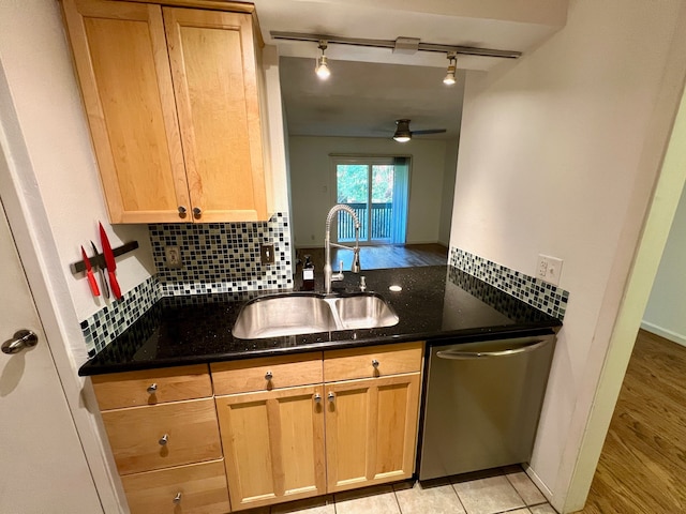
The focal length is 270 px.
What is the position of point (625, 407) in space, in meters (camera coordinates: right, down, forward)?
(2.01, 1.07, 1.91)

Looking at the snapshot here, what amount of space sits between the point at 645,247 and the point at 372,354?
1.07 m

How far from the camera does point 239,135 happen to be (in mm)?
1121

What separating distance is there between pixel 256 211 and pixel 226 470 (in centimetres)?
115

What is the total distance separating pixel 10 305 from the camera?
87cm

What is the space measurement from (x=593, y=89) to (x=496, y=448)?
1.70m

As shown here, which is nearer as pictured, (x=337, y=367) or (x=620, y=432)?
(x=337, y=367)

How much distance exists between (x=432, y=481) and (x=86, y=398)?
65.8 inches

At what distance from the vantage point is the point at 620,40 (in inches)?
37.9

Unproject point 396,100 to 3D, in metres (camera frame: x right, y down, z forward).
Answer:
(0.60, -1.78, 3.04)

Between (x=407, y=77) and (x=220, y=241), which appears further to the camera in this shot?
(x=407, y=77)

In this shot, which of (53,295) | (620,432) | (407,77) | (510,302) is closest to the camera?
(53,295)

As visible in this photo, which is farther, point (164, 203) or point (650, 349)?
point (650, 349)

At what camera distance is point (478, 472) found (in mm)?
1510

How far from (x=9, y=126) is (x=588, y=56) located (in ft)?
6.57

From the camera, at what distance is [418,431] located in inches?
52.0

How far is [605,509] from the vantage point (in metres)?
1.33

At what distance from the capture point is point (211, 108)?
1082mm

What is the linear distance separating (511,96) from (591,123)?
0.50 m

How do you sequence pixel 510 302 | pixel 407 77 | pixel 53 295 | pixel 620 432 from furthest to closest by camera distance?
pixel 407 77, pixel 620 432, pixel 510 302, pixel 53 295

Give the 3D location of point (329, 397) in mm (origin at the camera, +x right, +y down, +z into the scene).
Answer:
(-58, 614, 1170)

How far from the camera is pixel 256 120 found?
3.64 ft

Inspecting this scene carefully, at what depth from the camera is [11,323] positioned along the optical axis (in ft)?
2.87
